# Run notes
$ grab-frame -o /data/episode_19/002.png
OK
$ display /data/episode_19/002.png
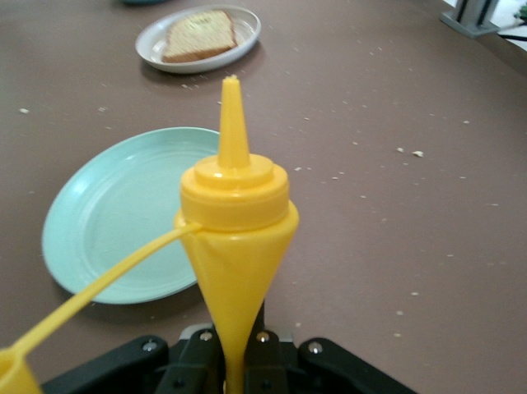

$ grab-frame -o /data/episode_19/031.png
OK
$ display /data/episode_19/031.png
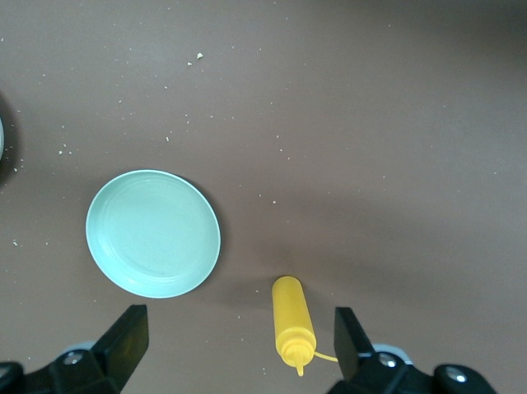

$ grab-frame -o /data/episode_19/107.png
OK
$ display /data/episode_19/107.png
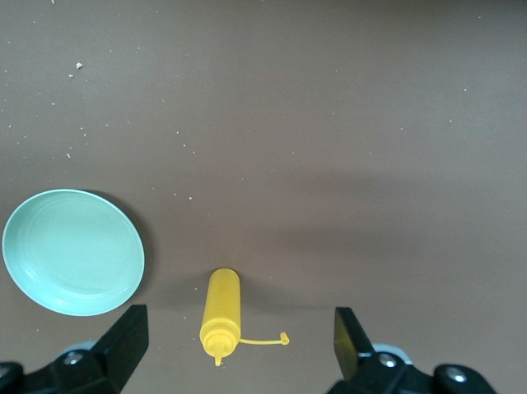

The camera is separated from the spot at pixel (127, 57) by 419 millimetres.
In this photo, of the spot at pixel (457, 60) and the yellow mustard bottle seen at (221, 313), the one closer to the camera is the yellow mustard bottle seen at (221, 313).
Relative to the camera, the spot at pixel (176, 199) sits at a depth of 468 millimetres.
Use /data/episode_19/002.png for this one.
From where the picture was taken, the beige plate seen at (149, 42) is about 514 millimetres away.
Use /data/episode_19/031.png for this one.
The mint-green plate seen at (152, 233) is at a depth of 485 millimetres.
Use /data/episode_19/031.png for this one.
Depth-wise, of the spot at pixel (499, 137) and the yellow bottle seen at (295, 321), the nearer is the yellow bottle seen at (295, 321).
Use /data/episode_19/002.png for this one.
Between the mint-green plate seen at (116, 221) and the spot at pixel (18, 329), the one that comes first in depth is the spot at pixel (18, 329).
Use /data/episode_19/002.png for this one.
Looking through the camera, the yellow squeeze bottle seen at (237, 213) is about 97 millimetres away.
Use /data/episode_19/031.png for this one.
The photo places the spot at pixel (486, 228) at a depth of 475 millimetres.
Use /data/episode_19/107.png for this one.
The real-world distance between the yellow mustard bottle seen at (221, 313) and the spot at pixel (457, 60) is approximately 462 millimetres.
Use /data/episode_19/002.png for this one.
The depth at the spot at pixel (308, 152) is 341 millimetres.
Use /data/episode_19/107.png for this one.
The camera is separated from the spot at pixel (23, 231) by 457 millimetres.
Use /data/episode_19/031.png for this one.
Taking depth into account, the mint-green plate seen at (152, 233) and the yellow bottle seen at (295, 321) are 251 millimetres apart.
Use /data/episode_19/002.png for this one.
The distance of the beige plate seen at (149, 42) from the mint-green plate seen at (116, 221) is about 350 millimetres.
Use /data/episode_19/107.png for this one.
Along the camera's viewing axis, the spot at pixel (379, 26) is 423 millimetres out.
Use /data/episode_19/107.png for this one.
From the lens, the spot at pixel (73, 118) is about 434 millimetres away.
